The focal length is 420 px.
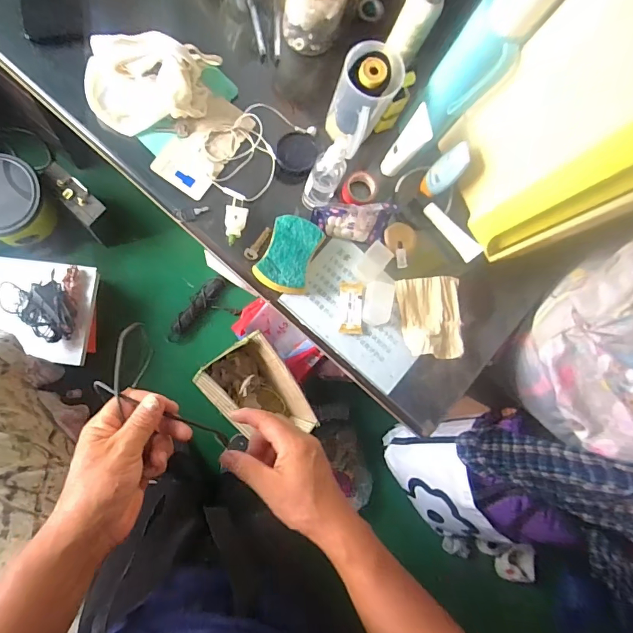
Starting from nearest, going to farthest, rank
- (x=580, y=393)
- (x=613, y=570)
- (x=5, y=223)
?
(x=580, y=393) → (x=613, y=570) → (x=5, y=223)

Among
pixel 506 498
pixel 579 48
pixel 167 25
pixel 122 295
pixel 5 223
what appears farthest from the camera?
pixel 122 295

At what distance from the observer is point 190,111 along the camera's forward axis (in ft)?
1.907

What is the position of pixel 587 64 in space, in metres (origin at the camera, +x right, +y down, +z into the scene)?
(0.268, -0.254, 0.478)

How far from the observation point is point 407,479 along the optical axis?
1.292 metres

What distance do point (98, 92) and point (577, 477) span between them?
82.6 cm

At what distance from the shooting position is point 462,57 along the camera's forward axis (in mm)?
535

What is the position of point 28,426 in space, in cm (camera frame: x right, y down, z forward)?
(-57.2, 21.7, 74.1)

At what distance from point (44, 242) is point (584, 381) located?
4.517 feet

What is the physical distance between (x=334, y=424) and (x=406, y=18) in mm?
1065

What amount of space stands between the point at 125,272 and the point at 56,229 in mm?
241

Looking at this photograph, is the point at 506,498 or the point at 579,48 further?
the point at 506,498

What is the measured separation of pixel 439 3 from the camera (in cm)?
55.7

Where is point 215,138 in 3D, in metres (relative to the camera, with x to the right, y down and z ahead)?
(-0.155, -0.262, 0.611)

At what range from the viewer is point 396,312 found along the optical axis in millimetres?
635

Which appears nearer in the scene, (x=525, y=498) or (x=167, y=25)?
(x=167, y=25)

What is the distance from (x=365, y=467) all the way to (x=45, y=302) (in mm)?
1075

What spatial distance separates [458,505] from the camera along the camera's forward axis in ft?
3.832

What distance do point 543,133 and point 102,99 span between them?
0.576m

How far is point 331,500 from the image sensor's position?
39.3cm

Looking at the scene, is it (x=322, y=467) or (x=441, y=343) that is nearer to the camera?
(x=322, y=467)

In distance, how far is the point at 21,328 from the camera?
1.088m

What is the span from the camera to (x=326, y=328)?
620 mm
